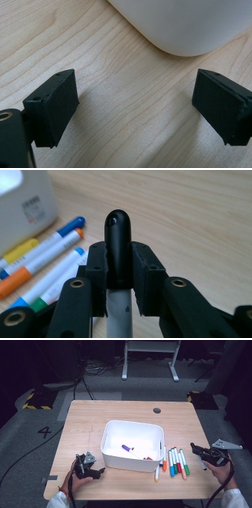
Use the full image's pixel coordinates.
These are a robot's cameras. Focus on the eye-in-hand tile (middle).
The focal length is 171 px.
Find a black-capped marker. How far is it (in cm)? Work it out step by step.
Location: (118, 238)
Opposite edges: (116, 209), (120, 289)
Span in the image = sqrt((120 - 116)^2 + (289 - 209)^2) = 80 px
True span: about 4.6 cm
Distance from the camera = focal length * true span / span in the image = 171 * 4.6 / 80 = 9.8 cm
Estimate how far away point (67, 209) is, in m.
0.295
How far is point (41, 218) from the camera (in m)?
0.235
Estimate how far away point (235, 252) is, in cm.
21.6
